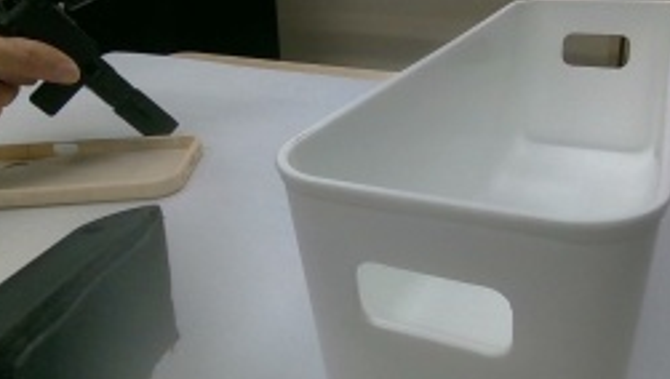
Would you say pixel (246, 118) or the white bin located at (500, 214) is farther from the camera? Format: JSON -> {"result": "pixel (246, 118)"}
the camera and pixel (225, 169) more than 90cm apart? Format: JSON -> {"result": false}
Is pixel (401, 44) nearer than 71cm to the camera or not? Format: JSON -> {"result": false}
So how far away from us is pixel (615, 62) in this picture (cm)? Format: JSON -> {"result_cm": 142.0}
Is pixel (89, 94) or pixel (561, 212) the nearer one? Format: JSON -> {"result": "pixel (561, 212)"}
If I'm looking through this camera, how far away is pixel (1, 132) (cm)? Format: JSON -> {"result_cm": 50.9}
